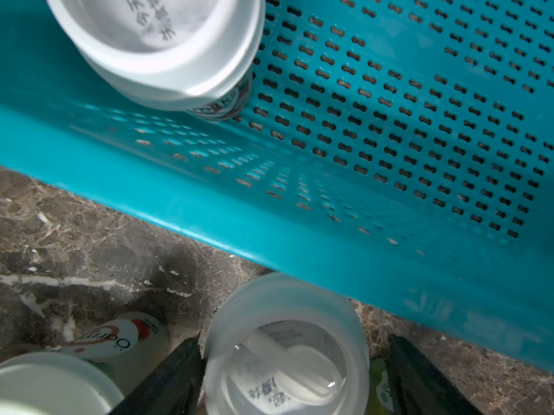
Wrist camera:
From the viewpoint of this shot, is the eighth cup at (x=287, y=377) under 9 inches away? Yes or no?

Yes.

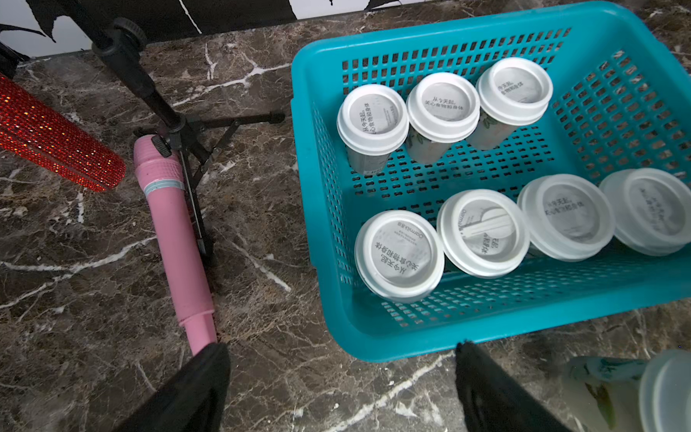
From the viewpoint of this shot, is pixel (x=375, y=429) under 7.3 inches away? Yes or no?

No.

